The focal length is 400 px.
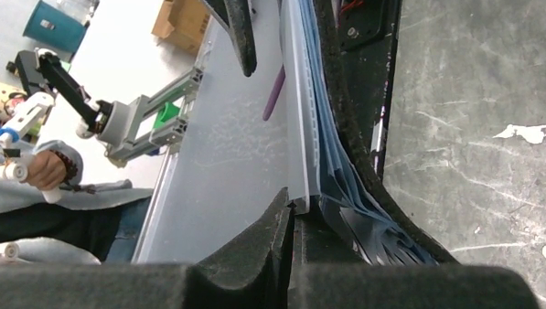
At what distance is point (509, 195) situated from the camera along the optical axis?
25.2 centimetres

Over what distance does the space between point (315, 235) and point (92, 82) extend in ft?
9.113

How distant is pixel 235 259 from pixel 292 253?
0.045ft

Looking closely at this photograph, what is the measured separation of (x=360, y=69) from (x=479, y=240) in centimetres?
23.4

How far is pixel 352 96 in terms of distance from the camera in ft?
1.393

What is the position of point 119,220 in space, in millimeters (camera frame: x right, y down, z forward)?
(-394, 171, 1069)

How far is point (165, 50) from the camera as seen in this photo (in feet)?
9.606

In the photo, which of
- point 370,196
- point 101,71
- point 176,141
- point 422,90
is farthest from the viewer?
point 101,71

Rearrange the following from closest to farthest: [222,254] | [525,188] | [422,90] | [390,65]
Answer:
1. [222,254]
2. [525,188]
3. [422,90]
4. [390,65]

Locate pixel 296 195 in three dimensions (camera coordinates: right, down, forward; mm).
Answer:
(7, 12, 118)

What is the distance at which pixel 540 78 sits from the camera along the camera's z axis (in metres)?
0.263

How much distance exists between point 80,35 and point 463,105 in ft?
9.012

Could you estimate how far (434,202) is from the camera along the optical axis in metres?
0.297

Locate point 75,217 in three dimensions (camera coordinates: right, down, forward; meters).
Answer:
(-0.492, 0.157, 1.045)

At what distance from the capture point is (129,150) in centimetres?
100.5

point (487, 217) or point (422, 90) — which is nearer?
point (487, 217)

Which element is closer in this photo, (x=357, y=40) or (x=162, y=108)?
(x=357, y=40)

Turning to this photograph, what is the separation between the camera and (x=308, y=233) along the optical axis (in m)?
0.097

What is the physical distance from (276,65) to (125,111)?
580 mm

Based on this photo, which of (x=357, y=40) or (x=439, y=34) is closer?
(x=439, y=34)

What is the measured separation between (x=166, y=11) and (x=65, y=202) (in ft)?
7.286

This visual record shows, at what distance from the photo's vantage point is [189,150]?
2.453 ft

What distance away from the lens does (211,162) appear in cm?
65.3
